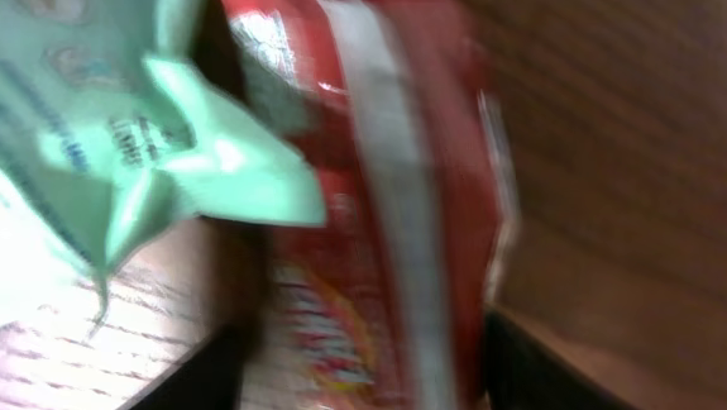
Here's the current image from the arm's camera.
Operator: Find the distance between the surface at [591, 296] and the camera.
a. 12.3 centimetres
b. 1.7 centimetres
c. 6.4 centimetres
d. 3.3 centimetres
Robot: a.
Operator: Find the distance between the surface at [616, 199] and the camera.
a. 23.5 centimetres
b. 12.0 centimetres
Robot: b.
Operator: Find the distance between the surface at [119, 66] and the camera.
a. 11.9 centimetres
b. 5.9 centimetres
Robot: b.
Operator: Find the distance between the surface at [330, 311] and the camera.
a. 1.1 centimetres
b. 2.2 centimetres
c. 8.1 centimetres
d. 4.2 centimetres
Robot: c.
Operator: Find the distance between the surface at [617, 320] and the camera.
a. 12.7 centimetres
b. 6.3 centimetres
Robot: a.
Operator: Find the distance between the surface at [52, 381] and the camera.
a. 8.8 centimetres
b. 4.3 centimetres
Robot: a.
